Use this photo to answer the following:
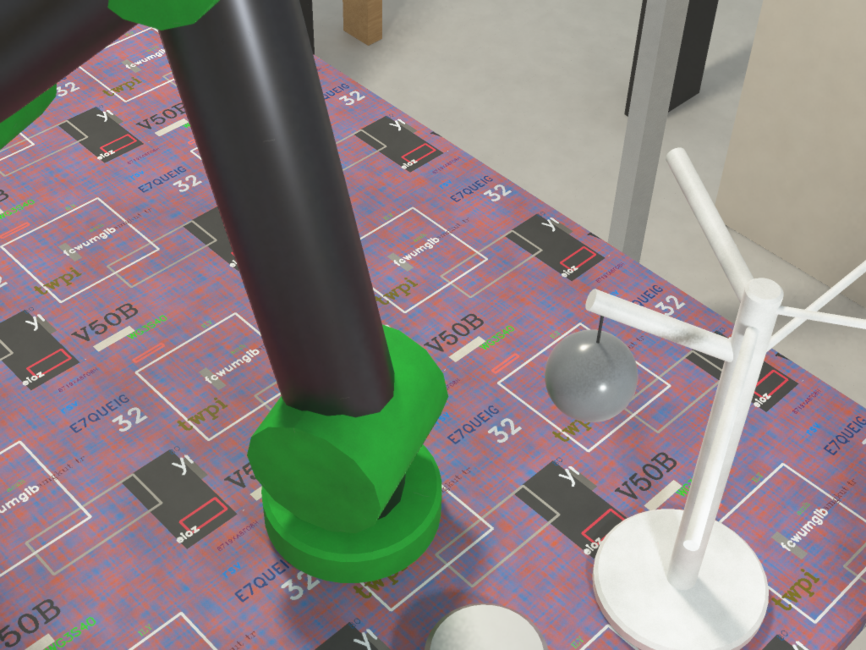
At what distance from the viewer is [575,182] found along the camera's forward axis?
8.938ft

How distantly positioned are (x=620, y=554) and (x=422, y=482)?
156 millimetres

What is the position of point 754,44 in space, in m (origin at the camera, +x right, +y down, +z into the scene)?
(0.597, -0.520, 2.350)

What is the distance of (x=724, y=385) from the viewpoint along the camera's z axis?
0.769 metres

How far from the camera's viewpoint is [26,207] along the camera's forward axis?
121.8 cm

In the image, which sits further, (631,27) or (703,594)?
(631,27)

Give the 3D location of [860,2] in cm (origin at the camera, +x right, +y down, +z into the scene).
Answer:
(72.4, -54.5, 214.5)

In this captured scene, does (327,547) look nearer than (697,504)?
No

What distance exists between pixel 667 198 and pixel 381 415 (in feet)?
6.369

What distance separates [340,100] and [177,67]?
673mm

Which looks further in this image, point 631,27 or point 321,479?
point 631,27

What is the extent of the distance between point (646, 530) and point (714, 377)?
0.189 meters

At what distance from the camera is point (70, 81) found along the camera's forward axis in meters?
1.368

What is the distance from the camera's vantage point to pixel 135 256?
1.173m

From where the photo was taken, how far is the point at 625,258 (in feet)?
3.900

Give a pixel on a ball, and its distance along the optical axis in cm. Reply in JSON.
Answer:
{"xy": [591, 376], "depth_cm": 74.7}

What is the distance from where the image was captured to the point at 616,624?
2.945 ft

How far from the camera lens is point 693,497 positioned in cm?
84.8
